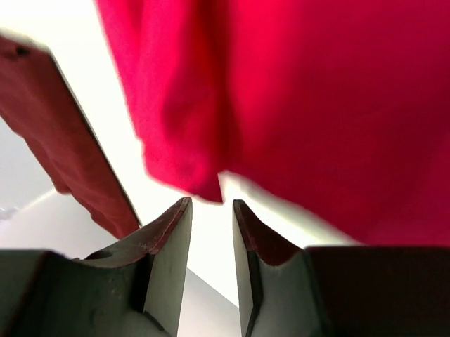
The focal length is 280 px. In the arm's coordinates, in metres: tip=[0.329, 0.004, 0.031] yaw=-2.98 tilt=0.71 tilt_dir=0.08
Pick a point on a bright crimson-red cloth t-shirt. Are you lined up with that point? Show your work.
Bright crimson-red cloth t-shirt: pixel (314, 98)
Spot straight below the gripper: (232, 184)
Gap right in the image ≈ 0.034 m
Gap up in the image ≈ 0.072 m
Image right, in the arm's axes = (cos(yaw), sin(yaw)) = (cos(-2.98), sin(-2.98)) = (-0.987, -0.161)
Image up, in the arm's axes = (-sin(yaw), cos(yaw)) = (0.161, -0.987)
Move = gap right × image right + gap up × image up = 0.034 × (-0.987, -0.161) + 0.072 × (0.161, -0.987) = (-0.022, -0.077) m
New position = tip + move = (0.329, 0.004) + (-0.022, -0.077) = (0.307, -0.073) m
Distance to move = √((-0.022)² + (-0.077)²) = 0.080 m
Lined up (within 0.02 m)? 0.080 ≥ 0.02, so no
